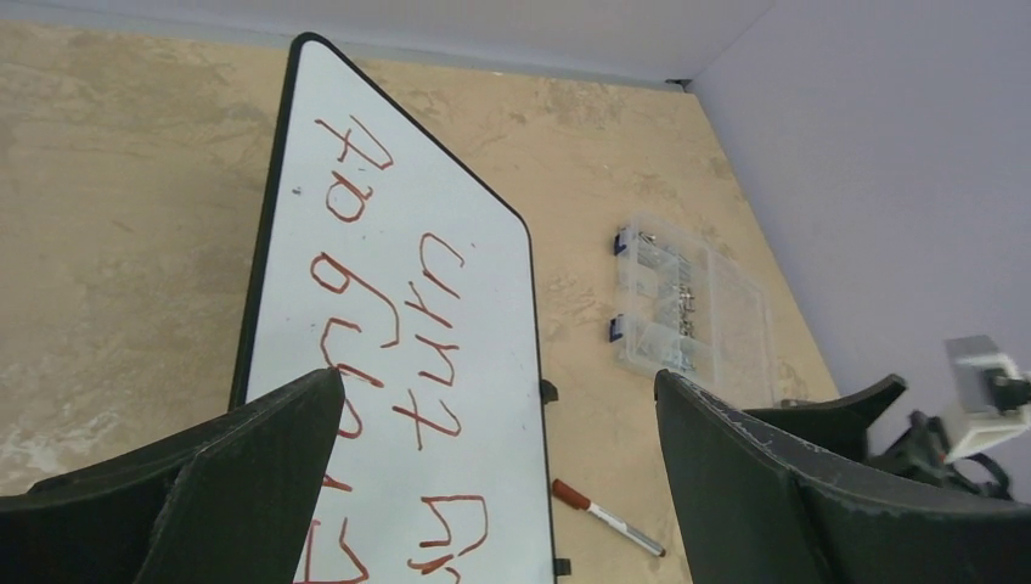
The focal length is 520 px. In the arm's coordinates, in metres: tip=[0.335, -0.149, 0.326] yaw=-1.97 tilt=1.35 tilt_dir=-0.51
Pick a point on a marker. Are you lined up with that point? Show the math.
Marker: at (563, 492)
Going straight down, the gripper lands at: (362, 469)
Error right in the picture ≈ 0.216 m
Error up in the picture ≈ 0.017 m (as if seen from straight overhead; perspective puts the point's pixel below the landing spot)
Picture right, in the arm's axes = (cos(yaw), sin(yaw)) = (cos(-1.97), sin(-1.97)) = (-0.389, -0.921)
Picture up, in the arm's axes = (-sin(yaw), cos(yaw)) = (0.921, -0.389)
Move = error right × picture right + error up × picture up = 0.216 × (-0.389, -0.921) + 0.017 × (0.921, -0.389) = (-0.068, -0.206) m
Goal = tip + move = (0.335, -0.149) + (-0.068, -0.206) = (0.267, -0.355) m
Length of the move = √((-0.068)² + (-0.206)²) = 0.217 m
Lined up (within 0.02 m)? 0.217 ≥ 0.02, so no
